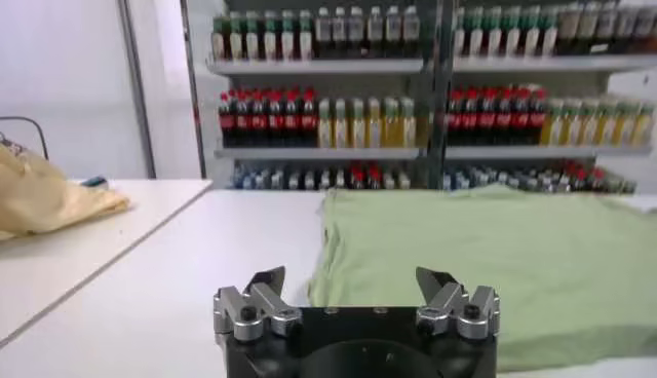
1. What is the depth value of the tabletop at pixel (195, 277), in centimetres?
40.3 cm
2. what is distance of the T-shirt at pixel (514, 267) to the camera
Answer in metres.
0.417 m
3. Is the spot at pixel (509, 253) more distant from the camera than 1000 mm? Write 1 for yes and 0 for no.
0
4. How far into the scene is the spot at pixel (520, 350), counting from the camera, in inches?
11.2 in
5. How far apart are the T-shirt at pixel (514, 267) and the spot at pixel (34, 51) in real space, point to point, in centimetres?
268.0 cm
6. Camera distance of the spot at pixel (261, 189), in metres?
1.517 m
